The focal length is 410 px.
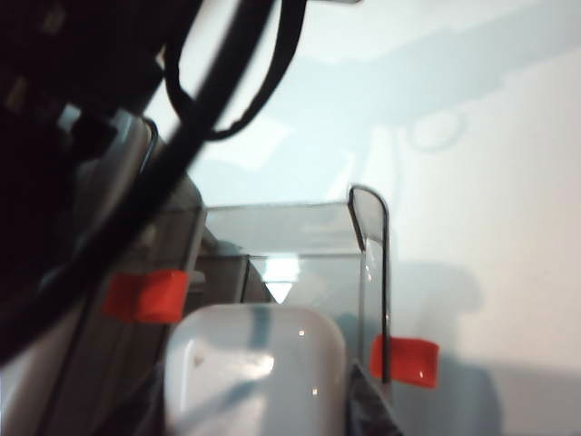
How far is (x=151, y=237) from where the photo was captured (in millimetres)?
150

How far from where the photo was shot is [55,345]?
0.107 meters

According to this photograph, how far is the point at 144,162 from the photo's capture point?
0.133m

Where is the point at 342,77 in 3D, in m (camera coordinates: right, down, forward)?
(0.039, -0.123, 0.358)

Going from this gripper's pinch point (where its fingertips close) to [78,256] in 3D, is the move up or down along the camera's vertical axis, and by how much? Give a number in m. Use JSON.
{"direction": "up", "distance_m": 0.027}

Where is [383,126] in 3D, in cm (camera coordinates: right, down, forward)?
(6.5, -7.0, 31.5)

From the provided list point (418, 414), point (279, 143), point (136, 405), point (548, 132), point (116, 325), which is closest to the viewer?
point (136, 405)

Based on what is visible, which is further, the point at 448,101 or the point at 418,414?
the point at 448,101

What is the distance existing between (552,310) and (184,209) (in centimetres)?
19.1

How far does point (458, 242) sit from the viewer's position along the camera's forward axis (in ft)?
0.815

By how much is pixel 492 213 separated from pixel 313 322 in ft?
0.664

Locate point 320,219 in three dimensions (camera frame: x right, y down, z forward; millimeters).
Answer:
(10, 0, 180)

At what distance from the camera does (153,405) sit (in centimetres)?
8.3

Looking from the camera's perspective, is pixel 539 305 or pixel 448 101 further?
pixel 448 101

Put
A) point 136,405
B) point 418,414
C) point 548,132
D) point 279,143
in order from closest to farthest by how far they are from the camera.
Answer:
point 136,405 → point 418,414 → point 548,132 → point 279,143

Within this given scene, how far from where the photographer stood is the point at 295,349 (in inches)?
3.34

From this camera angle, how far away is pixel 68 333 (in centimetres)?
11.1

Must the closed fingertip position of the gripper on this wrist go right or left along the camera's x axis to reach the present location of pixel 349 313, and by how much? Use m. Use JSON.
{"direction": "right", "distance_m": 0.039}

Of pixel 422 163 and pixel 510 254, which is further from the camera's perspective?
pixel 422 163

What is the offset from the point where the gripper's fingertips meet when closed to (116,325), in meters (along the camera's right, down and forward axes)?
(-0.047, -0.005, 0.034)

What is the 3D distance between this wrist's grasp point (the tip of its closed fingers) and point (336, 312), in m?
0.151

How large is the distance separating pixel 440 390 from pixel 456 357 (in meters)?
0.019

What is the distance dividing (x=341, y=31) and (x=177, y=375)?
0.379 meters

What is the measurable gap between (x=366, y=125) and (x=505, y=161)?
10.2 centimetres

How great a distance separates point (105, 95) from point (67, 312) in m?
0.059

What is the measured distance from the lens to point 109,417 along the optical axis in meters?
0.078

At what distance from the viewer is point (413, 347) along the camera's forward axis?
0.148 m
